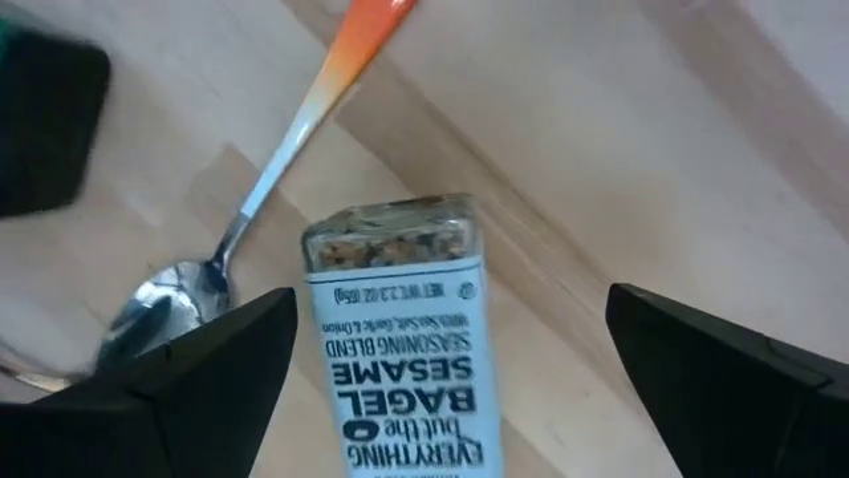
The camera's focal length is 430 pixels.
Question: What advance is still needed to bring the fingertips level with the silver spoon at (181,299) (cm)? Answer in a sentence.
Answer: The approach-axis offset between the TCP and the silver spoon at (181,299) is 2.7 centimeters.

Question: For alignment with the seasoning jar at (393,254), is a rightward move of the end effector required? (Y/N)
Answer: N

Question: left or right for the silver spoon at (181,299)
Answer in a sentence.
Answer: For alignment with the silver spoon at (181,299), the direction of travel is left.

